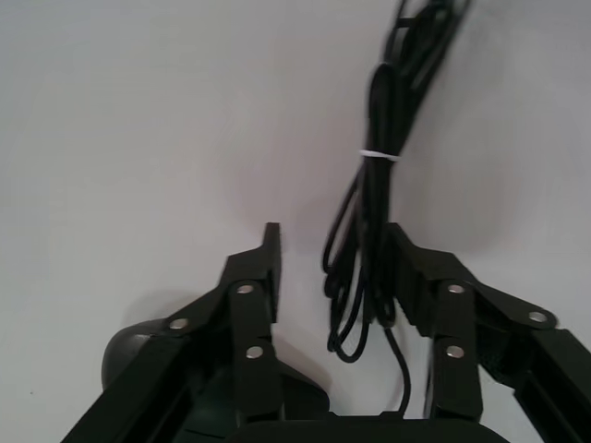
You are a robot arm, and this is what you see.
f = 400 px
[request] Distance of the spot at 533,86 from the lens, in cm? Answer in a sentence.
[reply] From the lens, the spot at 533,86 is about 13.3 centimetres away.
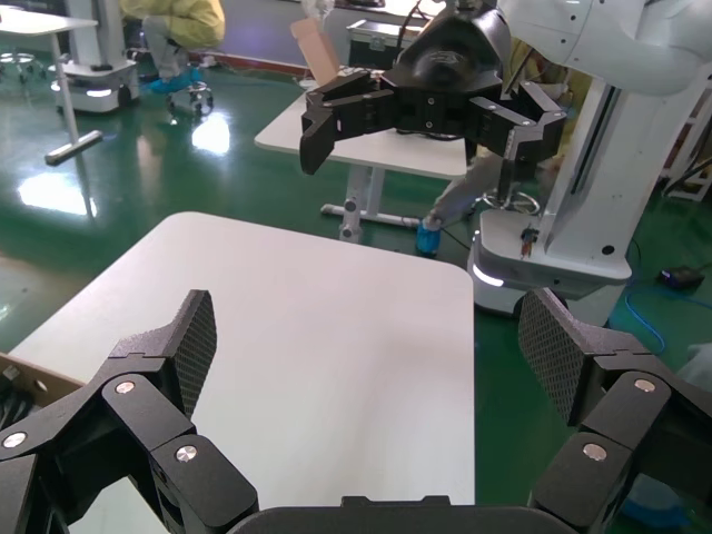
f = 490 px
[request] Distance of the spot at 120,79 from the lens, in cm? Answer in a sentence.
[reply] From the lens, the spot at 120,79 is about 363.4 centimetres away.
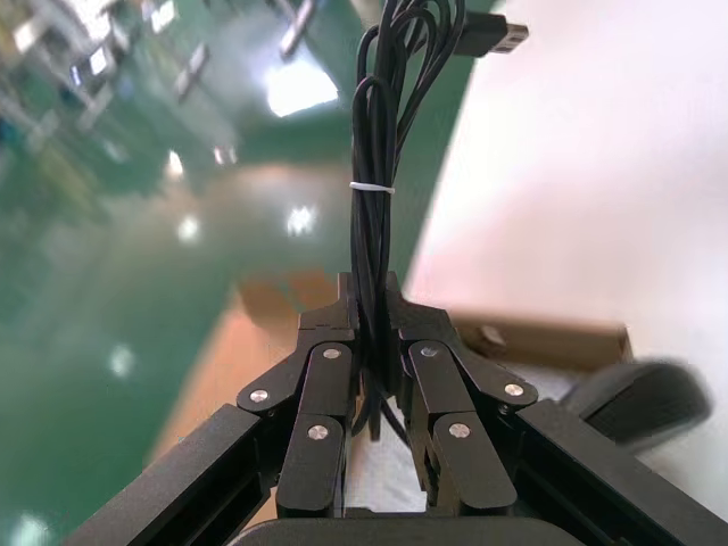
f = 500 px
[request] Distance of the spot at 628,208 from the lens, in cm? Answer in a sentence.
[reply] From the lens, the spot at 628,208 is about 38.6 centimetres away.
